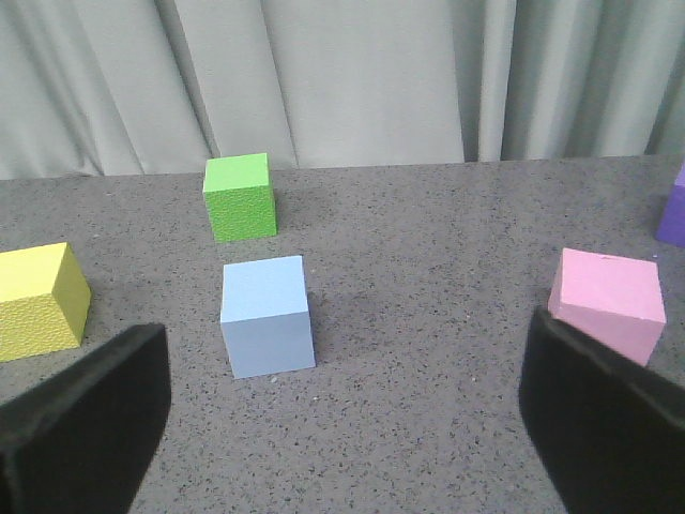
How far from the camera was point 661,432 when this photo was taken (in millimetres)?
67

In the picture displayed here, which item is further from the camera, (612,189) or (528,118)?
(528,118)

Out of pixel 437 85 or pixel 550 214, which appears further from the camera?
pixel 437 85

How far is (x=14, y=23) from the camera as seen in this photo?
543 mm

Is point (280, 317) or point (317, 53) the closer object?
point (280, 317)

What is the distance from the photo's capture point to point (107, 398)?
0.08 metres

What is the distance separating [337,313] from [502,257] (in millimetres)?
161

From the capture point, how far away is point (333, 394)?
372 millimetres

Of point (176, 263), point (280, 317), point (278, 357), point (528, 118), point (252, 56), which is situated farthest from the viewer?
point (528, 118)

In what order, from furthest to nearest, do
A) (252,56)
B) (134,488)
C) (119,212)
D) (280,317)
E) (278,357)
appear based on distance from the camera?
(119,212) > (252,56) > (278,357) > (280,317) > (134,488)

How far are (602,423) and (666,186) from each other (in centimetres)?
56.2

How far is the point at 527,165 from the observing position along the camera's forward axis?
1.969 feet

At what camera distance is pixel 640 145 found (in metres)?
0.61

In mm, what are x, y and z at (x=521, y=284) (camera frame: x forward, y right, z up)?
(449, 152, -44)

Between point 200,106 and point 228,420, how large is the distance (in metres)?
0.36

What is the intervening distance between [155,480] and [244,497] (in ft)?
0.19

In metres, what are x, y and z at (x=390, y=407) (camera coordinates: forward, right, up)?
(0.361, 0.032, -0.119)

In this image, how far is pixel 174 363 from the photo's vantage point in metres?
0.40

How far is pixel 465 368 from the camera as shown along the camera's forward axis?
15.07 inches

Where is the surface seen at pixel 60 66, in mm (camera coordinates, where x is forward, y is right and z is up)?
(574, -307, 180)

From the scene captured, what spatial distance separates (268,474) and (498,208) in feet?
1.12

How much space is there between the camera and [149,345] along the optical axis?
91 millimetres

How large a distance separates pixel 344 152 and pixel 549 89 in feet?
0.78
